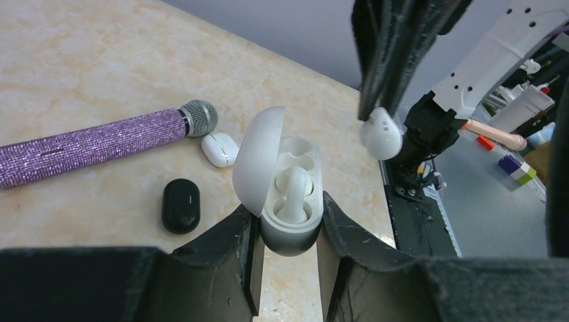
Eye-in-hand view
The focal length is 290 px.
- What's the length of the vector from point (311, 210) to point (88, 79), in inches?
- 17.1 in
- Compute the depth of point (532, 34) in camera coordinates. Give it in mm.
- 377 mm
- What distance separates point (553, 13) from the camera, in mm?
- 359 mm
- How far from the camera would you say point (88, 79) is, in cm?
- 40.3 cm
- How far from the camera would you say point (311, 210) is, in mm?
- 109 mm
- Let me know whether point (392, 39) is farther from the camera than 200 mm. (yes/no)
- No
